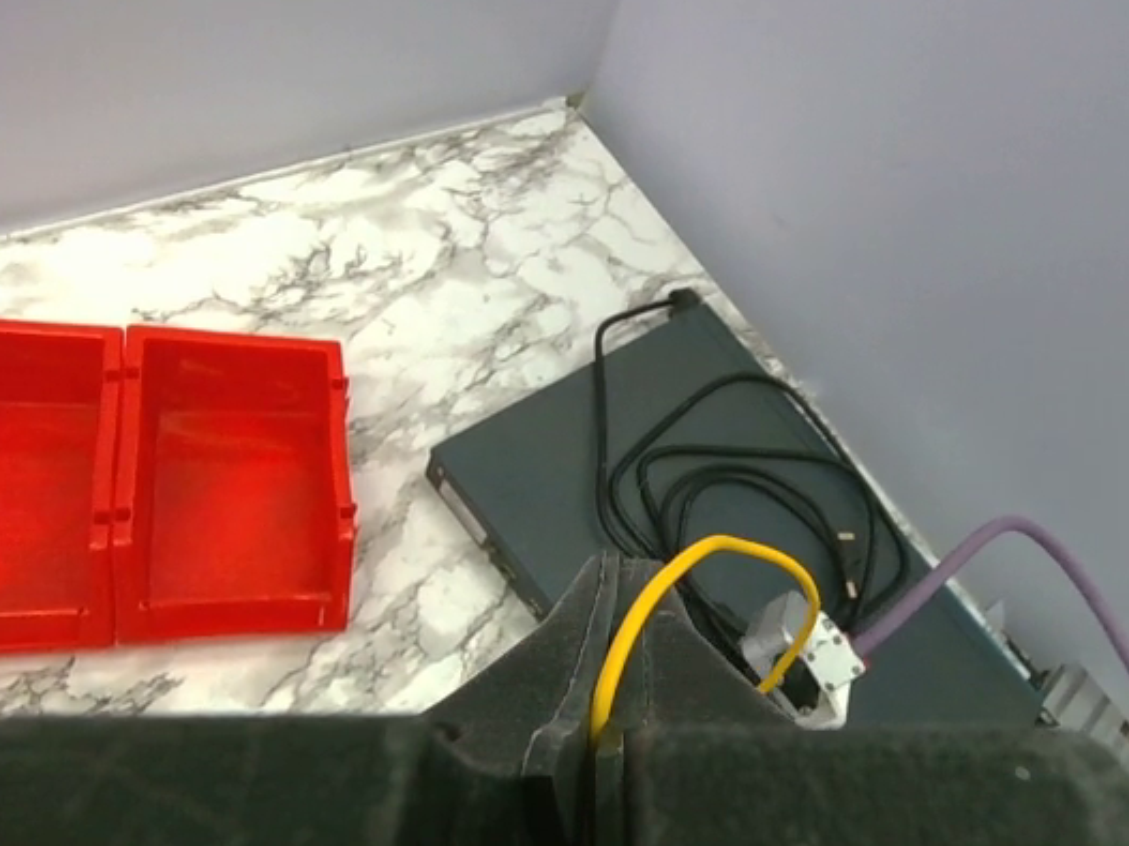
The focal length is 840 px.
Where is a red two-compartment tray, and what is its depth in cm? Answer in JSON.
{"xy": [159, 470], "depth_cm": 53.1}
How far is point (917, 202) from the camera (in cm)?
68.2
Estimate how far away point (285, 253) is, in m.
0.65
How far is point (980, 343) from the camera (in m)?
0.70
